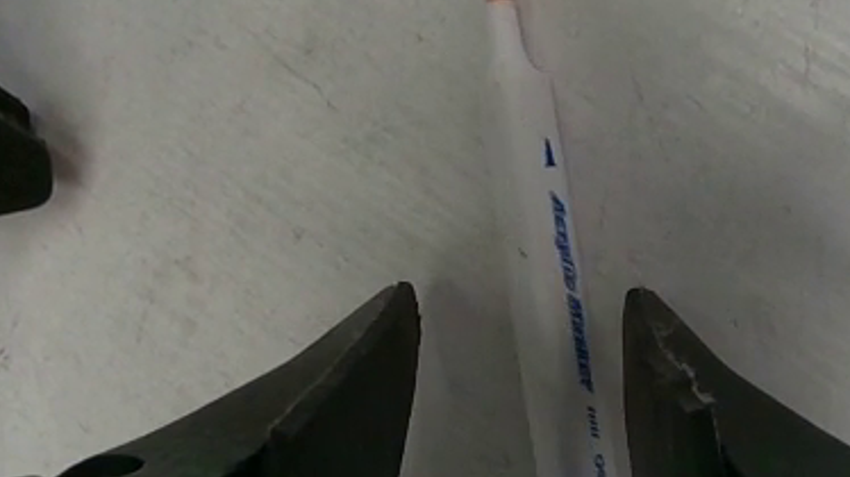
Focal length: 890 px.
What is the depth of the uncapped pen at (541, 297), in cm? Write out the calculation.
Real span ≈ 1.3 cm
Endpoints: (509, 303), (583, 290)
Apparent span = √((583 − 509)² + (303 − 290)²) = 75 px
Distance = focal length × real span ÷ apparent span = 890 × 1.3 ÷ 75 = 15.4 cm
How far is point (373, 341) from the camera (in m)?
0.119
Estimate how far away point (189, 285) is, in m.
0.174
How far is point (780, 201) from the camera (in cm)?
14.4
